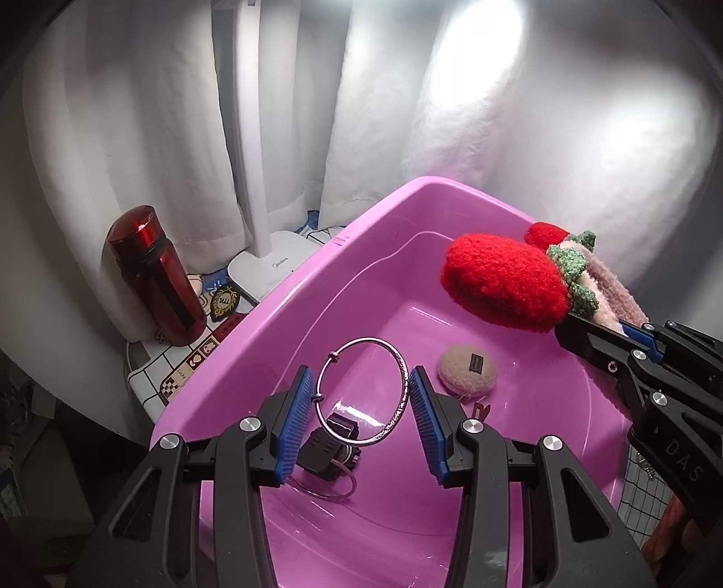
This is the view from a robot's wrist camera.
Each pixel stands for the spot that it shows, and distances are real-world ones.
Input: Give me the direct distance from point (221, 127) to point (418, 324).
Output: That's roughly 35.7 cm.
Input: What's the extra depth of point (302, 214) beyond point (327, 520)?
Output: About 25.5 cm.
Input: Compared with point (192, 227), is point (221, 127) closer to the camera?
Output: Yes
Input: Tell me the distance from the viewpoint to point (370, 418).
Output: Approximately 28.6 cm.
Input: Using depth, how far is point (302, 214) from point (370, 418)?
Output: About 35.3 cm.
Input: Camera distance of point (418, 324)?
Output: I'd say 37.2 cm.
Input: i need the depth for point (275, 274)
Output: It's 38.9 cm away.
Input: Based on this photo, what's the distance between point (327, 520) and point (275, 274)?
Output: It's about 32.7 cm.
